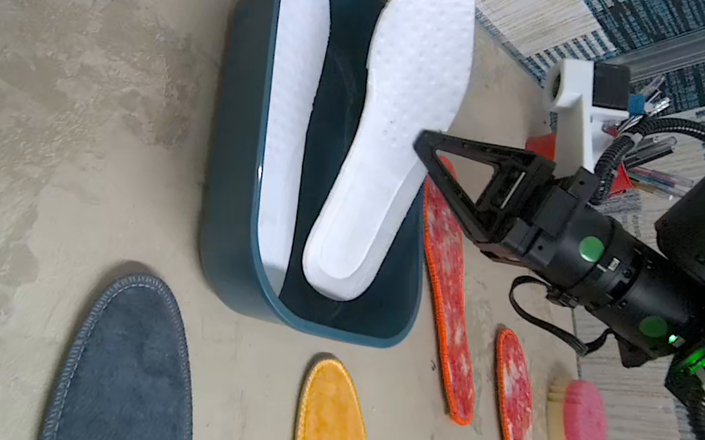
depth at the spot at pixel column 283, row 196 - 0.355 m.
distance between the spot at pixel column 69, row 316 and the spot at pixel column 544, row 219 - 0.281 m.
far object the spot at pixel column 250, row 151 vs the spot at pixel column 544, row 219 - The spot at pixel column 544, row 219.
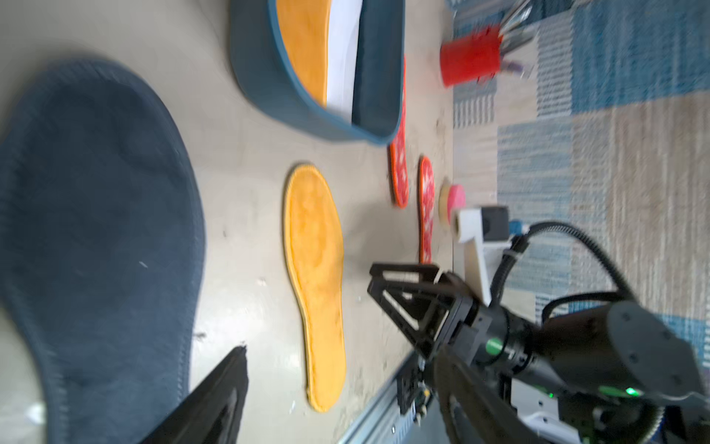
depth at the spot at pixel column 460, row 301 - 0.211 m.
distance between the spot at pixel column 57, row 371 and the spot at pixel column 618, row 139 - 0.846 m.
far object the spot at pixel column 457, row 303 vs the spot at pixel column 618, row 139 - The spot at pixel column 618, row 139.
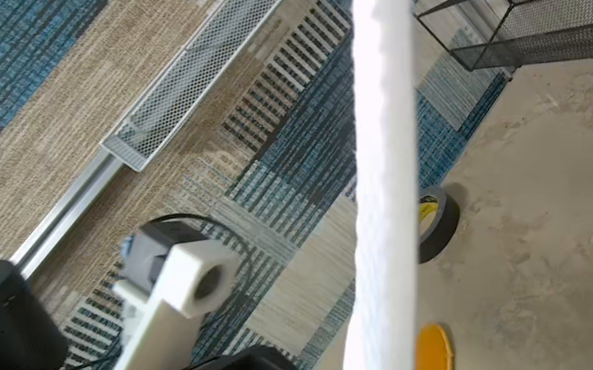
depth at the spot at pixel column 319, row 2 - 0.651 m.
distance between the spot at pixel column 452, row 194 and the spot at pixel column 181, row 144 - 0.400 m.
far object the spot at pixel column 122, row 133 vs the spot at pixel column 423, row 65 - The spot at pixel column 423, row 65.
